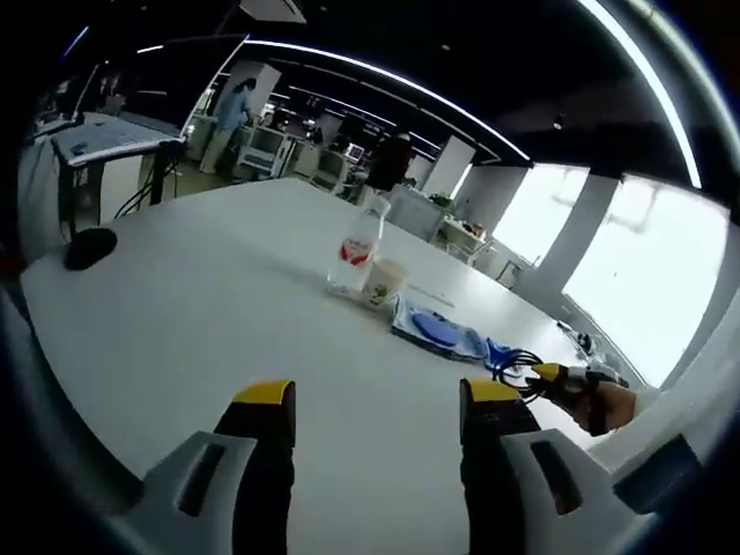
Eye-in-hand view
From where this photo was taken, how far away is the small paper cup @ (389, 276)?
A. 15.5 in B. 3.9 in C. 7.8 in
A
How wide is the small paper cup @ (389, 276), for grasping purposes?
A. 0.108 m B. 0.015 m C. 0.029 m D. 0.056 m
D
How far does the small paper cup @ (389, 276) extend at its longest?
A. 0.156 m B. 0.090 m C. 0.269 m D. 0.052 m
B
